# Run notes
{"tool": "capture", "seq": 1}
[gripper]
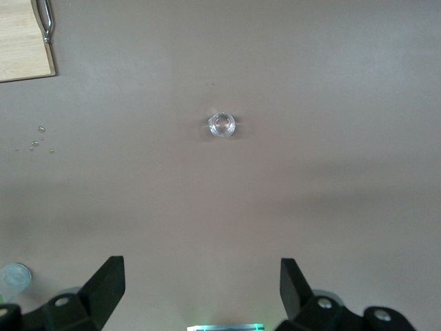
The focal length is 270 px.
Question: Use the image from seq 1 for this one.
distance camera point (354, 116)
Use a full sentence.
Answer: From the lens, point (354, 116) is about 55.6 centimeters away.

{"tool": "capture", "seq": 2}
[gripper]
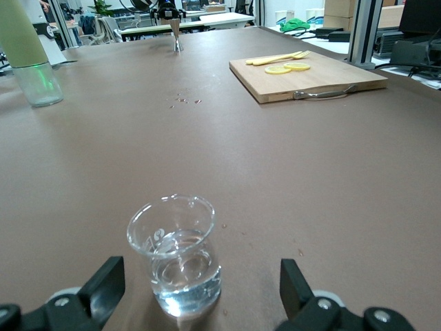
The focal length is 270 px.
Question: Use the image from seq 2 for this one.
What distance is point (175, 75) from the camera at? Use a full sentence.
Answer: The camera sees point (175, 75) at a depth of 71.4 centimeters.

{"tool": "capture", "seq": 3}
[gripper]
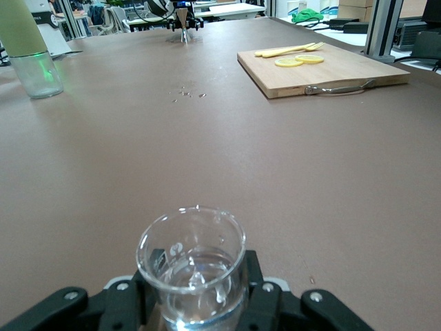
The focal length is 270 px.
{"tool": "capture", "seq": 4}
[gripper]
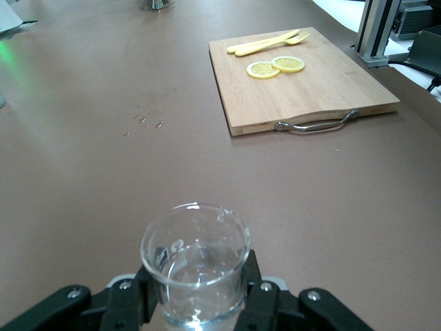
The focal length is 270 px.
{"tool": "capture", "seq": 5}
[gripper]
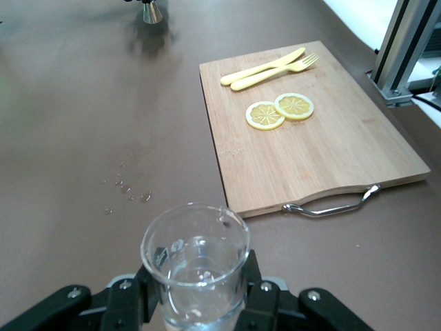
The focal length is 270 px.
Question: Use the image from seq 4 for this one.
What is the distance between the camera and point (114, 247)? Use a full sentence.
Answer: Measured from the camera, point (114, 247) is 26.1 centimeters away.

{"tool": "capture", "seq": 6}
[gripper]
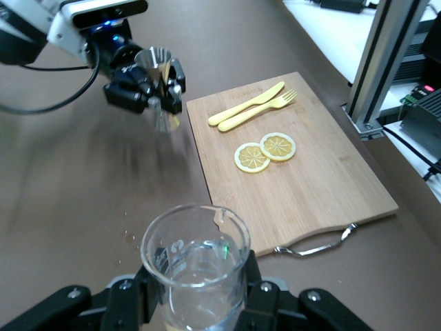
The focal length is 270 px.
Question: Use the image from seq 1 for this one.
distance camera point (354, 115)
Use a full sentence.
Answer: The camera depth at point (354, 115) is 55.5 centimeters.

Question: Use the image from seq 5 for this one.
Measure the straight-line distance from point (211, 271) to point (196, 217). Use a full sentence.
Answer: The 3D distance between point (211, 271) and point (196, 217) comes to 3.2 centimeters.

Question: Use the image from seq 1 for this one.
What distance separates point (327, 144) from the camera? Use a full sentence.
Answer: From the lens, point (327, 144) is about 56.9 centimeters away.

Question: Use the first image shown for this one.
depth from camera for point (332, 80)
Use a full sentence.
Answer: By my estimate, point (332, 80) is 54.0 centimeters from the camera.

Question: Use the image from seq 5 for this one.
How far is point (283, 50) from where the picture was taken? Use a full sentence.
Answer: The estimated depth of point (283, 50) from the camera is 49.7 centimeters.

